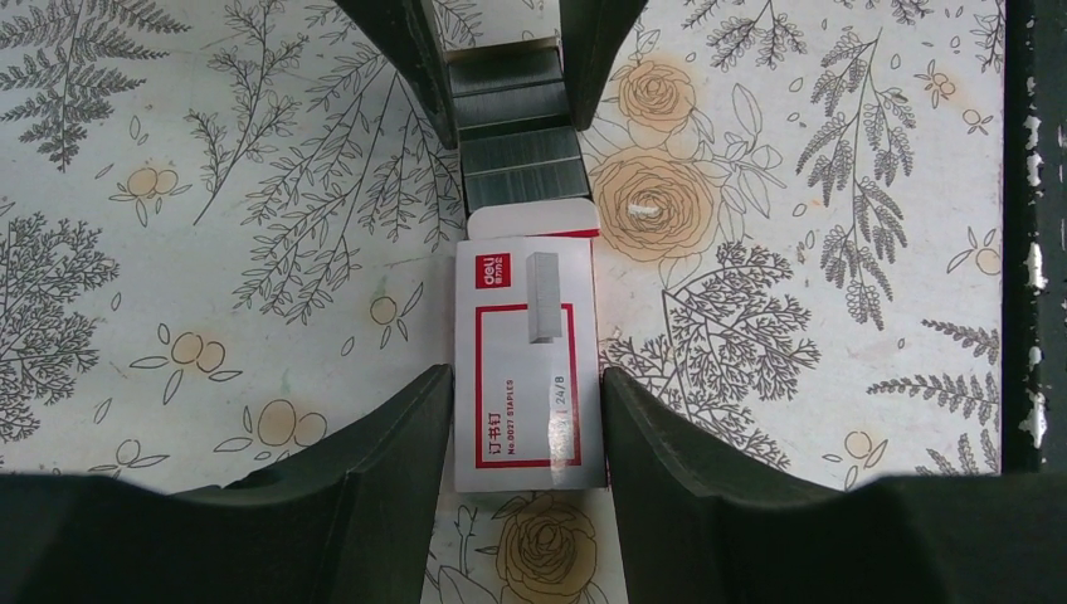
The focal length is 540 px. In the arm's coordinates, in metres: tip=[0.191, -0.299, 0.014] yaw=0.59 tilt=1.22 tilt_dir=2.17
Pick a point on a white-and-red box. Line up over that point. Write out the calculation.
White-and-red box: pixel (527, 441)
Spot straight below the gripper: (528, 375)
Offset right in the image ≈ 0.000 m
Offset up in the image ≈ -0.018 m
Image right, in the arm's axes = (cos(yaw), sin(yaw)) = (cos(0.59), sin(0.59)) = (0.831, 0.556)
Image up, in the arm's axes = (-sin(yaw), cos(yaw)) = (-0.556, 0.831)
Move = offset right · image right + offset up · image up = 0.000 · (0.831, 0.556) + (-0.018) · (-0.556, 0.831) = (0.010, -0.015) m
Goal = tip + move = (0.191, -0.299) + (0.010, -0.015) = (0.201, -0.314) m
Distance to move = √(0.010² + (-0.015)²) = 0.018 m
Lined up already (within 0.02 m)? 0.018 < 0.02, so yes
